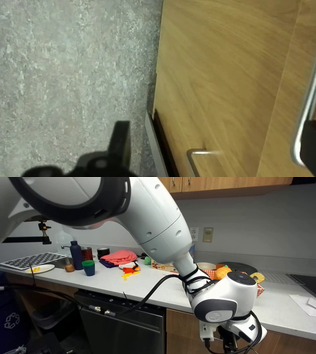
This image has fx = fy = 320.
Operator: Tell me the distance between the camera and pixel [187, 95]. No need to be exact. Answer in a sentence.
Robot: The z-distance from the camera to pixel [187, 95] is 551 mm.
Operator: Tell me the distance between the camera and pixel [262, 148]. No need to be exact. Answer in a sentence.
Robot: The z-distance from the camera to pixel [262, 148] is 275 mm.
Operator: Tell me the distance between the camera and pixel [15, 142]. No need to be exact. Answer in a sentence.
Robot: The z-distance from the camera to pixel [15, 142] is 949 mm.
